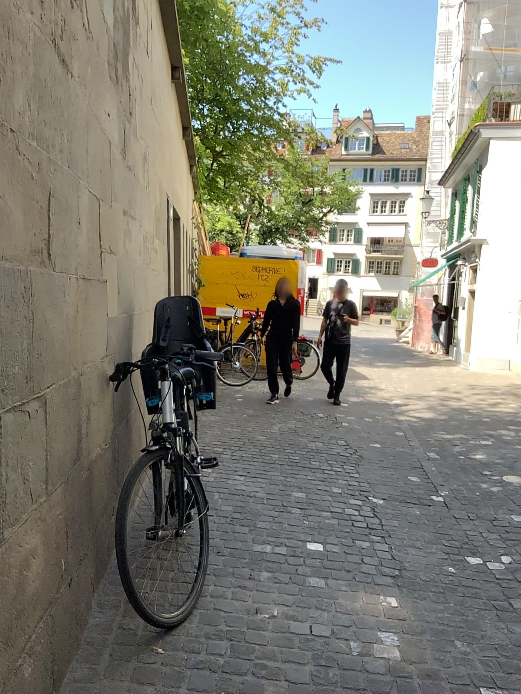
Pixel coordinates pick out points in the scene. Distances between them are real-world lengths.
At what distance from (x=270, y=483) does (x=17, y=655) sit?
2932 millimetres

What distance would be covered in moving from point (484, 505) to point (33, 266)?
363 cm

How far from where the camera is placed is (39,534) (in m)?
1.77

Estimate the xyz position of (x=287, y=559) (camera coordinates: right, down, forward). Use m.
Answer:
(0.14, 1.11, 3.14)

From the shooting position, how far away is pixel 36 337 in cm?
173

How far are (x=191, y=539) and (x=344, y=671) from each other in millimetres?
1224

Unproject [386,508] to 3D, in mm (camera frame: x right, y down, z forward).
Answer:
(850, 1096, 4075)

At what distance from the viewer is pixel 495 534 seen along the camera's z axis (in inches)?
147

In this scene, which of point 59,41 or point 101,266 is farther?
point 101,266

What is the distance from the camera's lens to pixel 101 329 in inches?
106

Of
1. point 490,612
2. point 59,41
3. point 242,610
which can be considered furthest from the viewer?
point 490,612

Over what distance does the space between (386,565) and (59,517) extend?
74.1 inches

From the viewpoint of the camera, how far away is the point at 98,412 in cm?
262

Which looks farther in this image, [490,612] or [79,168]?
[490,612]

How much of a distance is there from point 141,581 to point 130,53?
9.90 ft

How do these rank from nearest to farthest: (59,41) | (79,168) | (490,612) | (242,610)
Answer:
(59,41)
(79,168)
(242,610)
(490,612)

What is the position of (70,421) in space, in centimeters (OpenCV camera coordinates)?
(-66, 26, 211)

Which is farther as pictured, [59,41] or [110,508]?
[110,508]

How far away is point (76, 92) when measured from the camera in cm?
216

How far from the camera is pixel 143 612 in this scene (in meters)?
2.24

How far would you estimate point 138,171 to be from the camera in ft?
13.2

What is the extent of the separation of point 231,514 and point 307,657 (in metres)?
1.51

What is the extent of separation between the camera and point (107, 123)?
2805 mm
